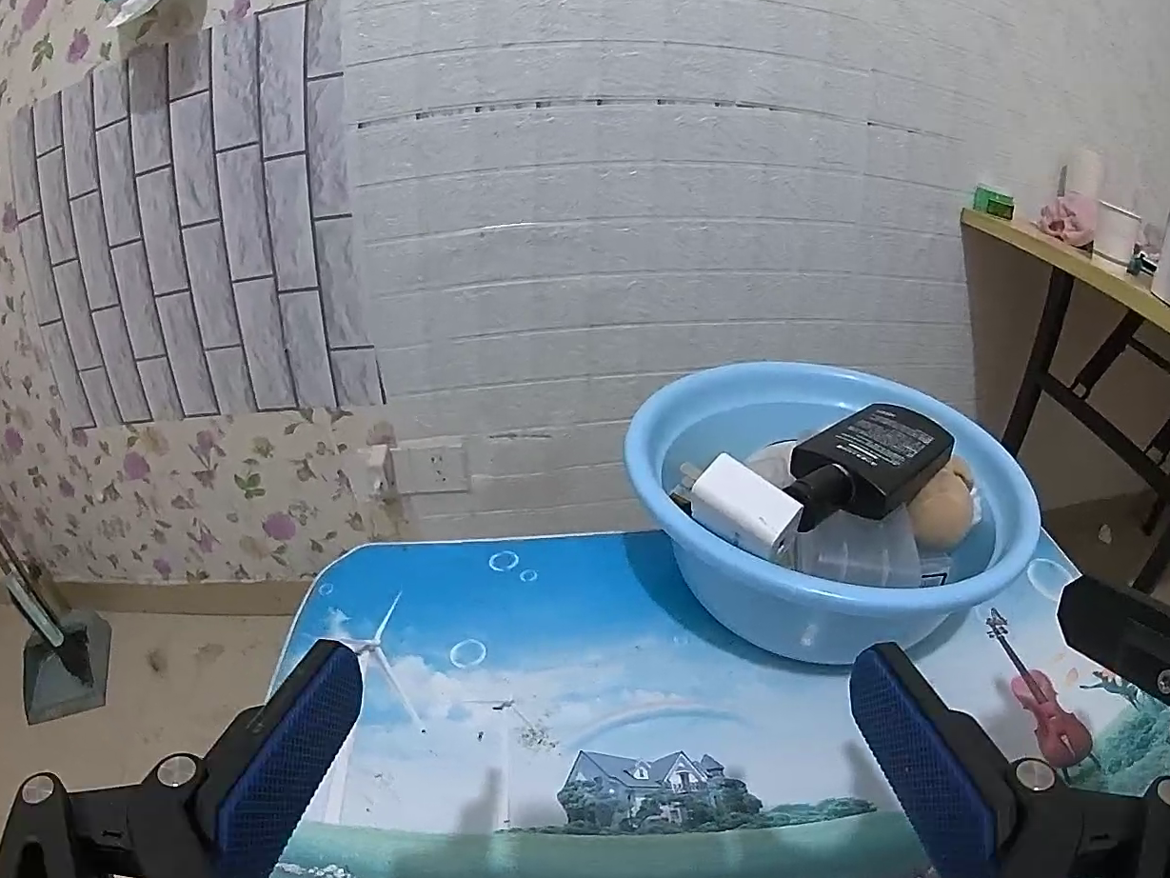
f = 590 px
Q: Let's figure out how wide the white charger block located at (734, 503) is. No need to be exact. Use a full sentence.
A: The estimated width of the white charger block located at (734, 503) is 31 mm.
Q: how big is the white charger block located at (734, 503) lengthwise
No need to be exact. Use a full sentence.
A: The estimated length of the white charger block located at (734, 503) is 48 mm.
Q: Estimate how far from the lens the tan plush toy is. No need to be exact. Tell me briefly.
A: The tan plush toy sits 273 mm from the camera.
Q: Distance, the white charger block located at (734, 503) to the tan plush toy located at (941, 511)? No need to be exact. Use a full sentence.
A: The vector from the white charger block located at (734, 503) to the tan plush toy located at (941, 511) has a length of 128 mm.
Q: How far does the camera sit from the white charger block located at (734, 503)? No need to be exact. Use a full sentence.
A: Along the camera's viewing axis, the white charger block located at (734, 503) is 243 mm out.
